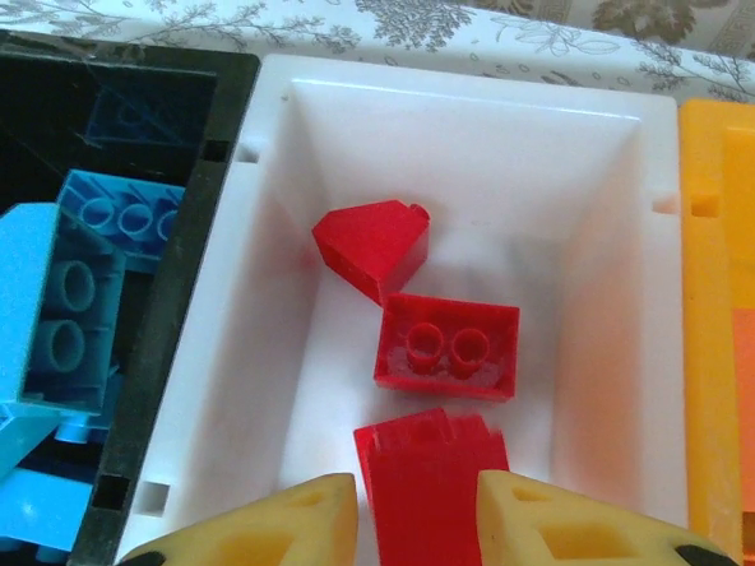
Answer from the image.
[INFO] gripper lateral delta to the black bin at (183, 245): left: 2.4 in
[INFO] gripper lateral delta to the white bin at (472, 89): right: 0.7 in
[INFO] gripper lateral delta to the orange-yellow bin at (702, 319): right: 2.7 in
[INFO] lens-to-white bin at (472, 89) distance: 5.7 in
[INFO] the red brick at (431, 465) fingertip range: 1.3 in
